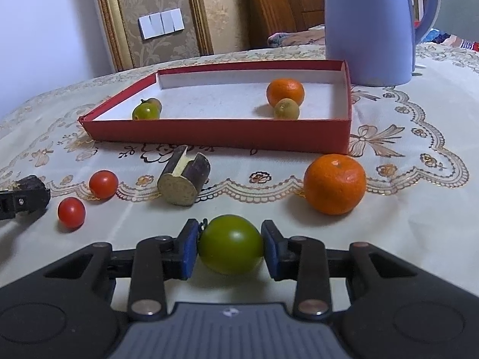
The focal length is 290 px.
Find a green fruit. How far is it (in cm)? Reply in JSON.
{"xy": [231, 245], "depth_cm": 11.9}
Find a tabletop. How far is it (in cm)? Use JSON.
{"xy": [429, 220], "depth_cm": 15.7}
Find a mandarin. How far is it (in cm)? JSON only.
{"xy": [284, 91], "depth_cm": 30.9}
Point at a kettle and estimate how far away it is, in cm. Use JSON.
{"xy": [368, 14], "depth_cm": 33.4}
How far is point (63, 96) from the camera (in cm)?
66.3
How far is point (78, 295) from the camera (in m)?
0.055
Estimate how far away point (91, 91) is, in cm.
61.7
